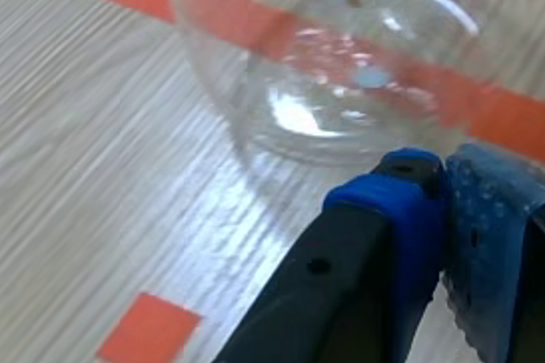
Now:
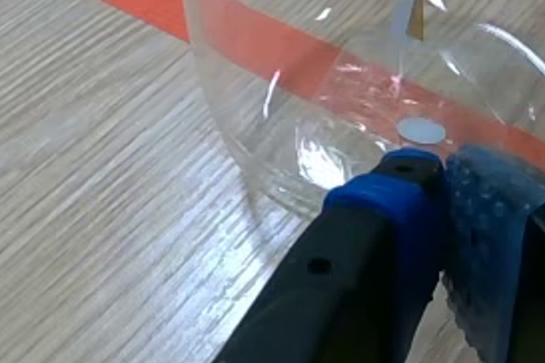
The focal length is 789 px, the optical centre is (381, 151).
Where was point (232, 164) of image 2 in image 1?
[222, 120]
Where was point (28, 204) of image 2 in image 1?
[64, 169]
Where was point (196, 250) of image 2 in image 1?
[202, 190]
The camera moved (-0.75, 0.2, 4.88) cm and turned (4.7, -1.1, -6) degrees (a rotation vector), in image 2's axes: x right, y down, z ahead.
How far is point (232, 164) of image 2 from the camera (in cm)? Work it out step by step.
In image 1: (222, 120)
Lens distortion: small
Corrected for the turn = (222, 120) rotated by (-4.7, 1.1, 6) degrees = (238, 169)
Parallax in x = 238 − 232 = 6 px, too small to triangulate
Estimated depth ≈ 19.1 cm
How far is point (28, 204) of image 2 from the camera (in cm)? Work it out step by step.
In image 1: (64, 169)
Lens distortion: small
Corrected for the turn = (64, 169) rotated by (-4.7, 1.1, 6) degrees = (77, 201)
Parallax in x = 77 − 28 = 49 px
Pixels from centre = 77 − 381 = -304 px
Depth = (focal length × move right − pixels from centre × move ahead) ÷ parallax = (789 × (-0.75) − (-304) × 4.88) ÷ 49 = (-591.75 − (-1483.52)) ÷ 49 = 891.77 ÷ 49 = 18.2 cm
